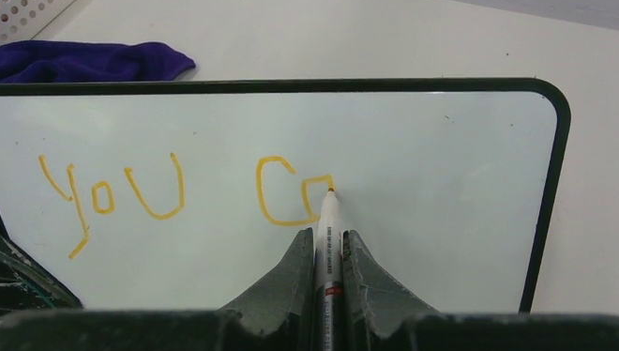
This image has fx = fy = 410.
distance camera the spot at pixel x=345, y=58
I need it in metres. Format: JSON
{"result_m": 0.470}
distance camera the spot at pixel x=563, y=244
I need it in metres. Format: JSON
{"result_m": 0.333}
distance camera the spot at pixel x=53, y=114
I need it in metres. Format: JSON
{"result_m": 0.204}
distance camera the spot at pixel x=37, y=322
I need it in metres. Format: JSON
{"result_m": 0.035}
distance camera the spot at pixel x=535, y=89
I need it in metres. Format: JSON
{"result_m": 0.170}
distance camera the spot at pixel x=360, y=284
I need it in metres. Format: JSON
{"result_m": 0.091}
